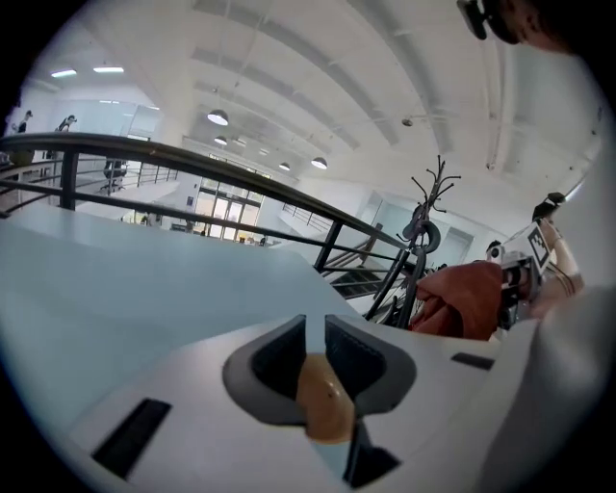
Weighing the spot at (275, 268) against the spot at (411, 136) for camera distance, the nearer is the spot at (275, 268).
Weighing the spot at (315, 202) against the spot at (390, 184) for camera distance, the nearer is the spot at (315, 202).
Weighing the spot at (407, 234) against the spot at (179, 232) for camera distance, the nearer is the spot at (179, 232).
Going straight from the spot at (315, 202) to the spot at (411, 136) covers 417.3 cm.
